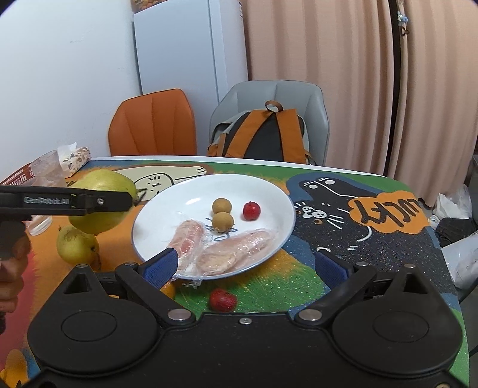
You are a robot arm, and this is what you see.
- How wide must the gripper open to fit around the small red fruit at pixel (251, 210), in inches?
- 1 inch
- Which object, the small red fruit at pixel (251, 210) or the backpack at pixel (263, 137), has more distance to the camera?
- It would be the backpack.
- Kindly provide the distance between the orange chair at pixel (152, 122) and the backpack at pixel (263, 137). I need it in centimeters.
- I get 68 centimeters.
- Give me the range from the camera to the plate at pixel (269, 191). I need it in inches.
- Maybe 13 inches.
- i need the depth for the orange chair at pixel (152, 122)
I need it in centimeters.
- About 106 centimeters.
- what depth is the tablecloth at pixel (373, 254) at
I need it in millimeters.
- I'd say 243 millimeters.
